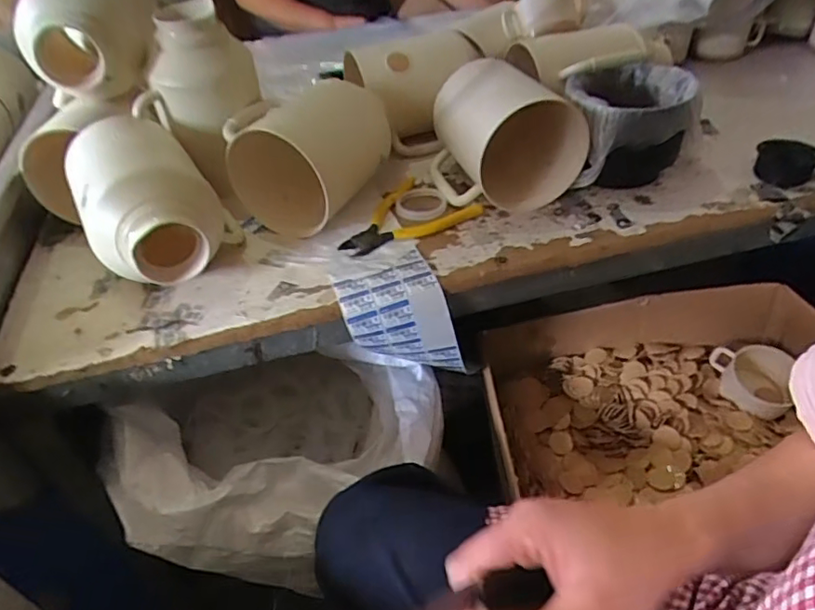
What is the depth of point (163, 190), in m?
0.568
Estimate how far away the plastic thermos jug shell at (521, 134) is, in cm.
70.4
